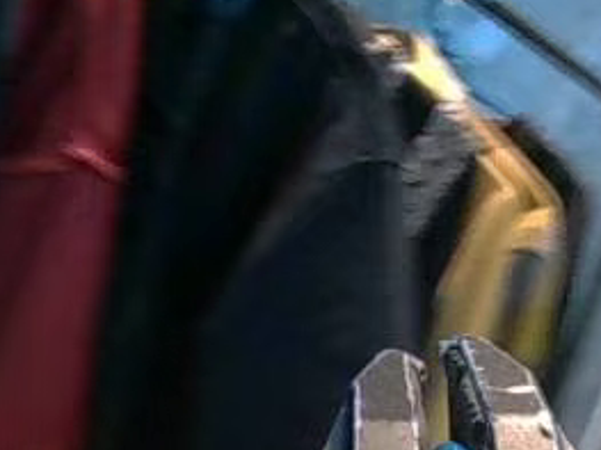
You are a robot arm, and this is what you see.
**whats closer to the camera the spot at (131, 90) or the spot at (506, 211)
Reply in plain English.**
It's the spot at (131, 90).

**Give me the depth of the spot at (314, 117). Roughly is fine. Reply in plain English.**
Estimated at 476 millimeters.

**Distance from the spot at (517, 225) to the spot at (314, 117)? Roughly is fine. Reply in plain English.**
Approximately 215 millimeters.

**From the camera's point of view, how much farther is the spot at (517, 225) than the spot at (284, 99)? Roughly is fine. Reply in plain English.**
Roughly 148 millimeters.

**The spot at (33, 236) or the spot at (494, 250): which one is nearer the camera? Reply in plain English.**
The spot at (33, 236) is closer to the camera.

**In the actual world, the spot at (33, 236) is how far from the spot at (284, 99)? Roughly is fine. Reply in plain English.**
Best guess: 141 millimeters.

